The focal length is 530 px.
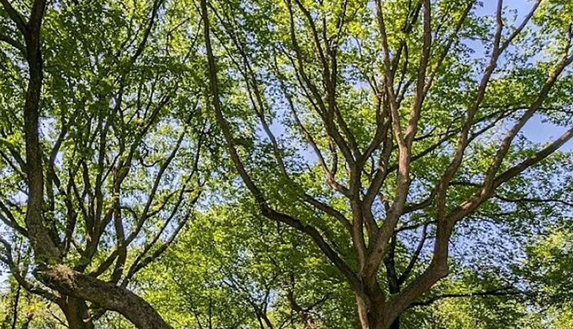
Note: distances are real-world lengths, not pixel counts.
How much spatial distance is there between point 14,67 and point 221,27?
3.81 metres

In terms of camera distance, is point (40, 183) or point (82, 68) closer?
point (40, 183)

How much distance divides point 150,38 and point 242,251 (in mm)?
5730

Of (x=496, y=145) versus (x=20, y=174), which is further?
(x=496, y=145)

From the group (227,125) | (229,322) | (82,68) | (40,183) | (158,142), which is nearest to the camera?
(40,183)

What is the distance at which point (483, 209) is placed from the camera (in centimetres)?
1212

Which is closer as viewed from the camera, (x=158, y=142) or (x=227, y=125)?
(x=227, y=125)

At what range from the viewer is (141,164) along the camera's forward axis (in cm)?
1135

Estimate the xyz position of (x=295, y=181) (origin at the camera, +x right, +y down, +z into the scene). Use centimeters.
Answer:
(19, 32, 1044)

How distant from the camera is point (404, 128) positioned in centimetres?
1075

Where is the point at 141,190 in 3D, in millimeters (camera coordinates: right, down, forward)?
(-3094, 563, 11388)

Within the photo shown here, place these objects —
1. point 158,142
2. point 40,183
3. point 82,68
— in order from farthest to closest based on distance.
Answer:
1. point 158,142
2. point 82,68
3. point 40,183

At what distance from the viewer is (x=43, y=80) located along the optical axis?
7306 millimetres

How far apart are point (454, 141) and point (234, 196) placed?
199 inches

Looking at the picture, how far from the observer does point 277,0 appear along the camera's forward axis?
31.3 ft

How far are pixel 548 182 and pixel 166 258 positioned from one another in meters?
8.77

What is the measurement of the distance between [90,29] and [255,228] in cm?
611

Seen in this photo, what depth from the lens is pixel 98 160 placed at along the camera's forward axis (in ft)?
31.8

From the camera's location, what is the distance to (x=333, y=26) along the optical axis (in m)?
9.14

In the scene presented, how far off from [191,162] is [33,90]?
569 centimetres

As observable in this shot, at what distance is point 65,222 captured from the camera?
9.92 metres

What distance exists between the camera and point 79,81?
7380mm

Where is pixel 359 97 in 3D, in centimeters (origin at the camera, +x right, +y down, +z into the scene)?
(170, -157, 1248)
